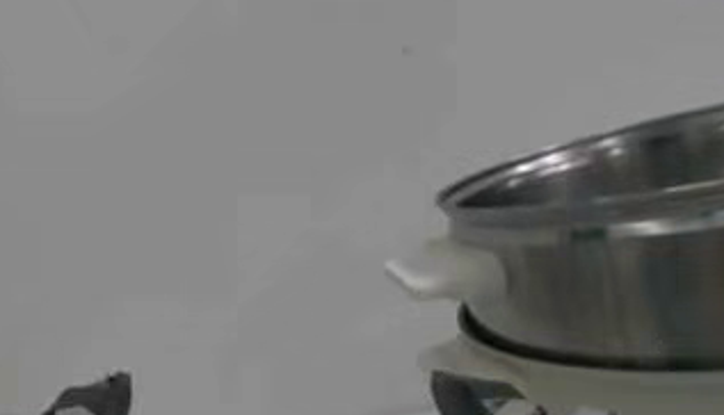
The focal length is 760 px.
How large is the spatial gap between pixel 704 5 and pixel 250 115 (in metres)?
0.42

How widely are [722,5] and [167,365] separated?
23.66 inches

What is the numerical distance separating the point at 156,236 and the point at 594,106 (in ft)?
1.37

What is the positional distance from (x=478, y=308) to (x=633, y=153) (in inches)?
8.64

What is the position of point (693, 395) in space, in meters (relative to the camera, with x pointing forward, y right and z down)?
(0.324, 0.130, 0.075)

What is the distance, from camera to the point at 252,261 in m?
0.70

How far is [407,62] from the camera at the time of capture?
699 mm

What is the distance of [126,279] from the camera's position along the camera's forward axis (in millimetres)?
683

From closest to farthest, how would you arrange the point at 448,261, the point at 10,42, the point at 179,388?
the point at 448,261 → the point at 10,42 → the point at 179,388

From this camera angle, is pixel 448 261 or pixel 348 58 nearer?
pixel 448 261

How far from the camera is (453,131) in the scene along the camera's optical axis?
27.98 inches

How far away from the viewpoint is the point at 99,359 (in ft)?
2.25

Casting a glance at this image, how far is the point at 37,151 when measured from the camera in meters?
0.66

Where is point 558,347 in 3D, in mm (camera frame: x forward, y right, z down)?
(360, 87, 64)

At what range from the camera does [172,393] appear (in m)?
0.70

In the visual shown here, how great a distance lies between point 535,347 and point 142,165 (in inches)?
16.86

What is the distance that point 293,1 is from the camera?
68.1cm

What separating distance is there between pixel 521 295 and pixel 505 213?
0.04 meters

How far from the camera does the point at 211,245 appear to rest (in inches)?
27.22

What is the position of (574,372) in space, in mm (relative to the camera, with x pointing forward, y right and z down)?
(349, 91, 73)

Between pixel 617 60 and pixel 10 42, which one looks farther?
pixel 617 60

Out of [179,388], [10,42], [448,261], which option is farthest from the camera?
[179,388]
